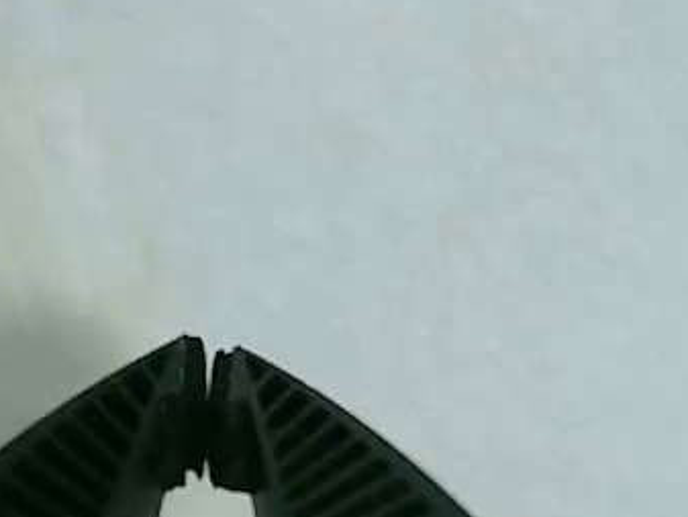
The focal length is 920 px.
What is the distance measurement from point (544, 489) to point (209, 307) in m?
0.067

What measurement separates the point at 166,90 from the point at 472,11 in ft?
0.183

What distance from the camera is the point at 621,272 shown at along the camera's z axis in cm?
17.3

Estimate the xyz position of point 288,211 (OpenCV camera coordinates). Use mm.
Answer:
(-9, -8, 152)

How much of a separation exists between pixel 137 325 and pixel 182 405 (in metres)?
0.029

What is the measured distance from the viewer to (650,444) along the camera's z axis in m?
0.174

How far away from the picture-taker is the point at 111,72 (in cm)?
14.3

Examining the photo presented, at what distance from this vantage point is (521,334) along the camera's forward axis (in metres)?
0.165

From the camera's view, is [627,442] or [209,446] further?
[627,442]

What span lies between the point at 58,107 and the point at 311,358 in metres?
0.057

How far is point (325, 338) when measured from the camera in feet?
0.505

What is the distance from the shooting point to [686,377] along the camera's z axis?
6.98 inches

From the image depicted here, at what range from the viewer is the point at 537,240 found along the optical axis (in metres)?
0.167

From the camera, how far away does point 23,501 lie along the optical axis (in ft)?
0.314

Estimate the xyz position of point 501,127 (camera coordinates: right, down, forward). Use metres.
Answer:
(0.027, -0.023, 0.165)

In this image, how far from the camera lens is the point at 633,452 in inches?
6.80

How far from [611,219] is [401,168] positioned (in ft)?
0.133

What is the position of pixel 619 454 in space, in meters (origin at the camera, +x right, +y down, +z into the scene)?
(0.048, 0.034, 0.172)

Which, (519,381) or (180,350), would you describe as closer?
(180,350)

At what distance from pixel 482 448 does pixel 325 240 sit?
0.045 metres
